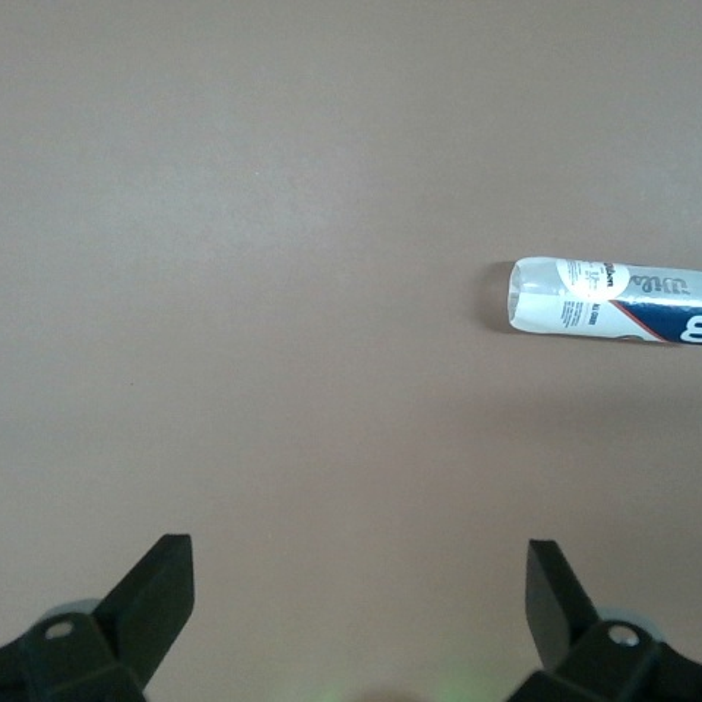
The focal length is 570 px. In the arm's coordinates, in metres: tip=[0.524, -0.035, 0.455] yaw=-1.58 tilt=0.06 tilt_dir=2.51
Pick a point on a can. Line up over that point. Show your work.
Can: pixel (559, 296)
Where the gripper would land: (401, 358)
Error right in the image: about 0.152 m
Error up in the image: about 0.066 m
Image right, in the arm's axes = (cos(yaw), sin(yaw)) = (cos(-1.58), sin(-1.58)) = (-0.009, -1.000)
Image up, in the arm's axes = (-sin(yaw), cos(yaw)) = (1.000, -0.009)
Move = error right * image right + error up * image up = 0.152 * (-0.009, -1.000) + 0.066 * (1.000, -0.009) = (0.065, -0.153) m
New position = tip + move = (0.524, -0.035) + (0.065, -0.153) = (0.589, -0.188) m
Length of the move = sqrt(0.065^2 + (-0.153)^2) = 0.166 m
Already lined up (within 0.02 m)? 0.166 >= 0.02, so no
